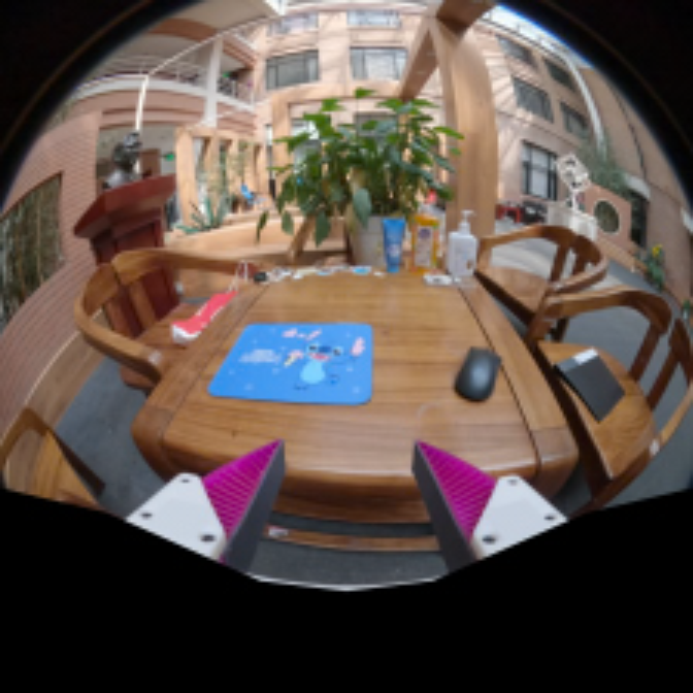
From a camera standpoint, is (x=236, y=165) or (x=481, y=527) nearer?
(x=481, y=527)

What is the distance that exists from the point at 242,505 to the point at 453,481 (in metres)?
0.093

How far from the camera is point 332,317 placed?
570 mm

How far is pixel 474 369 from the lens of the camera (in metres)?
0.375

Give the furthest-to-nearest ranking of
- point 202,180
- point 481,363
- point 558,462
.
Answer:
point 202,180 → point 481,363 → point 558,462

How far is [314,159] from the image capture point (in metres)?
1.032

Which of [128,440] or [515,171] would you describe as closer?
[128,440]

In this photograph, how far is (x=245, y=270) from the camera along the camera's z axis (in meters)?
0.955

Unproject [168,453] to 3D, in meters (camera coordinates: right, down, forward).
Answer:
(-0.274, 0.165, 0.323)

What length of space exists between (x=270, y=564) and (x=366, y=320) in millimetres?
741

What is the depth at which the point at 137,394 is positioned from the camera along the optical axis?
1.113 m

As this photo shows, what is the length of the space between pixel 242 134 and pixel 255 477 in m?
7.981

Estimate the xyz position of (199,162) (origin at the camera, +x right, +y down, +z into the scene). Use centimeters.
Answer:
(-344.2, -428.1, 446.6)

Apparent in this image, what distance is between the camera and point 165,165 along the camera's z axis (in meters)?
4.583

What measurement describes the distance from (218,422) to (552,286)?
111.7 centimetres

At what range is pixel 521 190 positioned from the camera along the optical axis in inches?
196.21

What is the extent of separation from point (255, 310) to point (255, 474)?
0.546 meters

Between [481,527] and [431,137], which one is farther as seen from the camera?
[431,137]

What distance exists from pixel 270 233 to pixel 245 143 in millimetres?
5762

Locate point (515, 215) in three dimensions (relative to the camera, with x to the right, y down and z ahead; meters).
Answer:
(4.039, -3.137, 4.985)

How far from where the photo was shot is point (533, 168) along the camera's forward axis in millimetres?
4577

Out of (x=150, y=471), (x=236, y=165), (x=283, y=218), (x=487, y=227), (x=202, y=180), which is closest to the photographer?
(x=150, y=471)

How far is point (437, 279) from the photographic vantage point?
2.307ft
